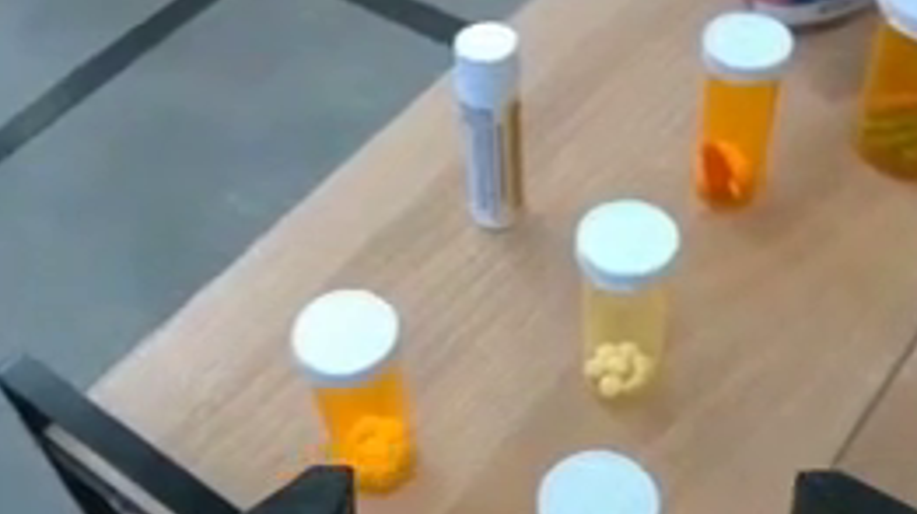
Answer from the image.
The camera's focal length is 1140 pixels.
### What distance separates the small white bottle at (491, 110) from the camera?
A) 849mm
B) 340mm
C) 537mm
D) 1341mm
B

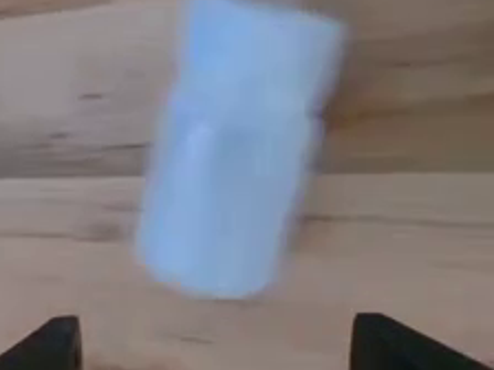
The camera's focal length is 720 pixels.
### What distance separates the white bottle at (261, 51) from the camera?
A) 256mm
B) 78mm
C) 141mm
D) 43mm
C

